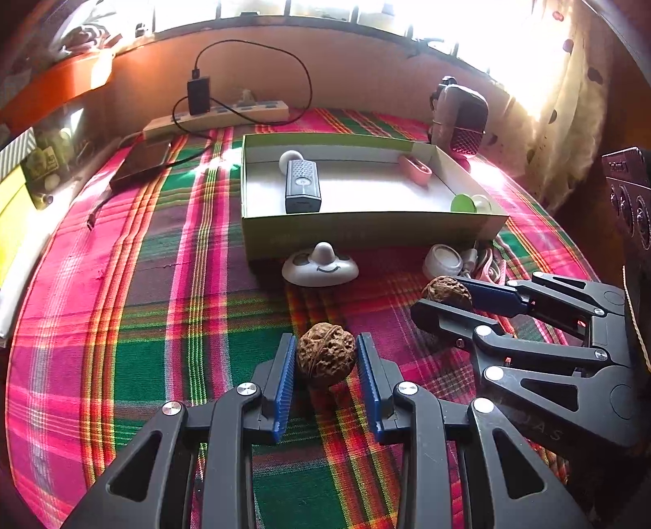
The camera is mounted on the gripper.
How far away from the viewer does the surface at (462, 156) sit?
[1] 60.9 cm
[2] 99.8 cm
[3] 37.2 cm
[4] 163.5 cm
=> [3]
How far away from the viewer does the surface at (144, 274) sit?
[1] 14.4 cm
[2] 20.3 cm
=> [1]
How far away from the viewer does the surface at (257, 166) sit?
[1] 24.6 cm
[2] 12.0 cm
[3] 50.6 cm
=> [1]
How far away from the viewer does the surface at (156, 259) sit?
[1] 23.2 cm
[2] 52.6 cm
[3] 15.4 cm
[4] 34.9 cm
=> [3]
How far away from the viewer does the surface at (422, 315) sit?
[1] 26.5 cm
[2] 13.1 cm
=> [2]
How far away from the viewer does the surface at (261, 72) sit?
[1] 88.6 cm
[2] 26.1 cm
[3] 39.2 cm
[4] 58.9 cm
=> [3]
